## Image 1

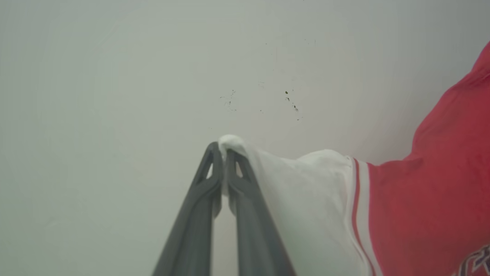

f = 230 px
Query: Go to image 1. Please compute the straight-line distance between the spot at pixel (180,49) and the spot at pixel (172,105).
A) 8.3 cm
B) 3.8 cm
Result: A) 8.3 cm
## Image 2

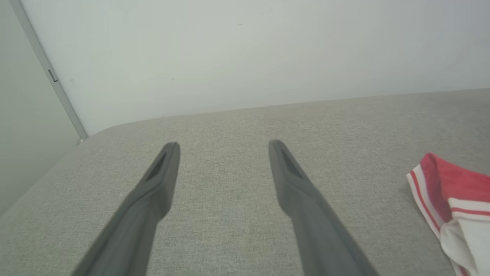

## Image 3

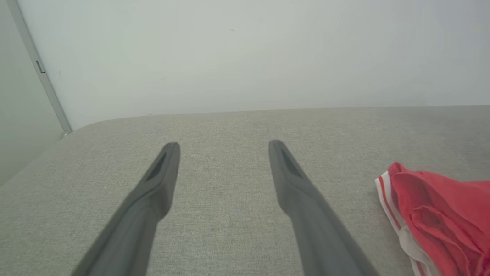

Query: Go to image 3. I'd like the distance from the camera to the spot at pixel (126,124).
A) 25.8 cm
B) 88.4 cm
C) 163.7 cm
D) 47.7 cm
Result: D) 47.7 cm
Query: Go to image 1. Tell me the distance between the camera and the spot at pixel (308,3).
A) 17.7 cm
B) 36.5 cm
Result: B) 36.5 cm
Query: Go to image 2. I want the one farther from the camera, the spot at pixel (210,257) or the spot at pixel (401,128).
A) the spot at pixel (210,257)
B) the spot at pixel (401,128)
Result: B) the spot at pixel (401,128)
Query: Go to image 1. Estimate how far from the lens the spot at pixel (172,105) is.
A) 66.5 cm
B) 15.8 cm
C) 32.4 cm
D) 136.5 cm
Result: C) 32.4 cm
